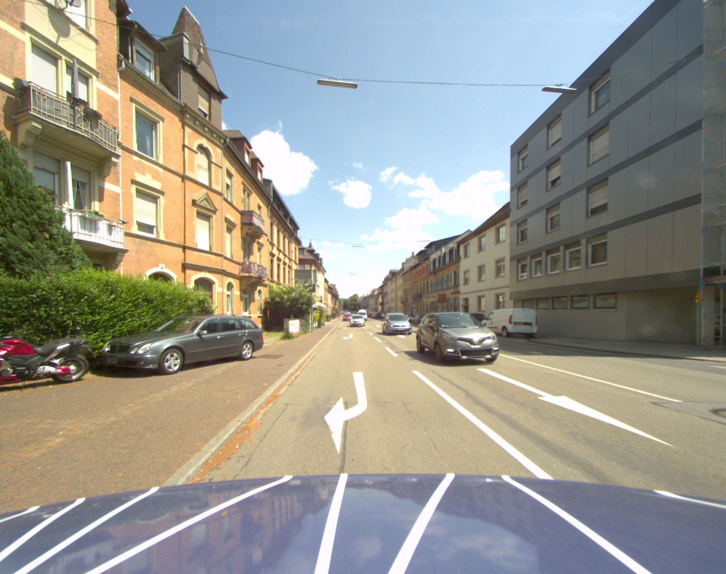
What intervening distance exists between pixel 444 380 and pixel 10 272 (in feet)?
32.0

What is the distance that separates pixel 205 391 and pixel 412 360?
22.5 ft

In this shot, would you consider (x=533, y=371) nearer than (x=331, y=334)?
Yes

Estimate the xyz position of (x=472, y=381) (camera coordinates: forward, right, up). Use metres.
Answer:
(7.55, 2.61, -2.28)

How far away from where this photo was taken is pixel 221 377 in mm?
7662

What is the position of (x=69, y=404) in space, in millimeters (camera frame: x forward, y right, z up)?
(5077, -5198, -2078)

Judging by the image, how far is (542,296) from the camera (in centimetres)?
2190

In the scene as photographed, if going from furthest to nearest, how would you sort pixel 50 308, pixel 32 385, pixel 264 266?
pixel 264 266
pixel 50 308
pixel 32 385

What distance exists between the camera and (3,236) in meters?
6.44

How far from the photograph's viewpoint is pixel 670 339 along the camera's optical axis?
15048 mm

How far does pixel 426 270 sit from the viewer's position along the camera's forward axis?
55.7 meters

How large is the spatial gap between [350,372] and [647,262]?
1444 centimetres

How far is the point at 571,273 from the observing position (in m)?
19.4

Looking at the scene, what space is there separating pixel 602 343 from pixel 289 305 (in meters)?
19.9

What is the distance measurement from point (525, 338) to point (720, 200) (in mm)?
10813

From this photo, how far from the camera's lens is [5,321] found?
5.74m

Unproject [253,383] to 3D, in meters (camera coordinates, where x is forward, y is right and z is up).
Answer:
(7.23, -2.66, -2.33)

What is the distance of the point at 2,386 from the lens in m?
5.10

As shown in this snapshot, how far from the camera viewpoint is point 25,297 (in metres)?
6.03

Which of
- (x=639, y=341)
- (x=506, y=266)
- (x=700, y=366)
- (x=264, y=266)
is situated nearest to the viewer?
(x=700, y=366)

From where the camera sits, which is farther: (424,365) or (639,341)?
(639,341)

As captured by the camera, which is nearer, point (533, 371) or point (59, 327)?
point (59, 327)

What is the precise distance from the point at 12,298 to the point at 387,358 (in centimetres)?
999
